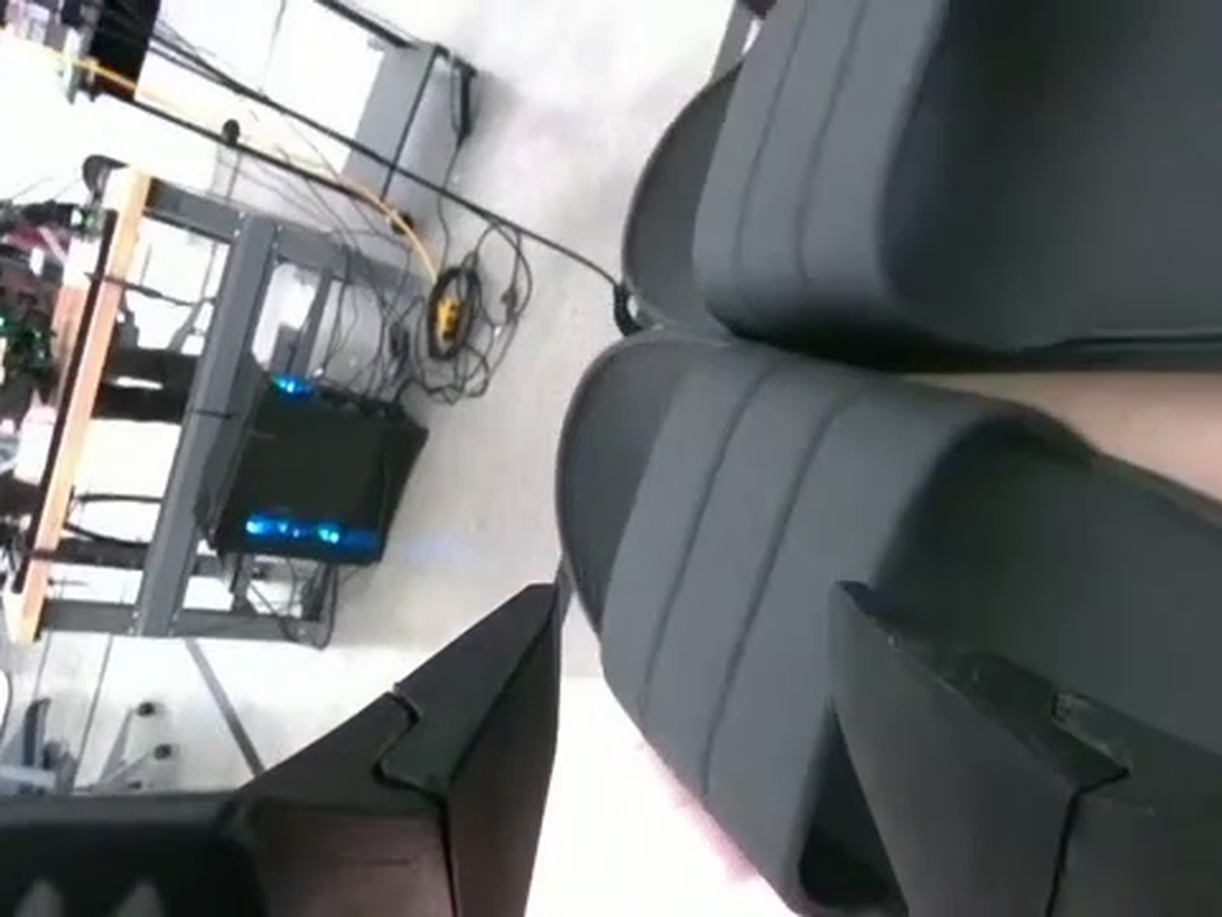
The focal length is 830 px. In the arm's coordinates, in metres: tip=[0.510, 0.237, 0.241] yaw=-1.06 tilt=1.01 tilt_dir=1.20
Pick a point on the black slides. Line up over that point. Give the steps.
Black slides: at (731, 538)
Spot straight below the gripper: (891, 652)
Gap right in the picture ≈ -0.017 m
Gap up in the picture ≈ 0.020 m
Picture right, in the arm's axes = (cos(yaw), sin(yaw)) = (cos(-1.06), sin(-1.06)) = (0.489, -0.872)
Picture up, in the arm's axes = (-sin(yaw), cos(yaw)) = (0.872, 0.489)
Move = gap right × picture right + gap up × picture up = -0.017 × (0.489, -0.872) + 0.020 × (0.872, 0.489) = (0.009, 0.025) m
New position = tip + move = (0.510, 0.237) + (0.009, 0.025) = (0.519, 0.262) m
Distance to move = √(0.009² + 0.025²) = 0.027 m
Lined up before the move (within 0.02 m)? 0.027 ≥ 0.02, so no
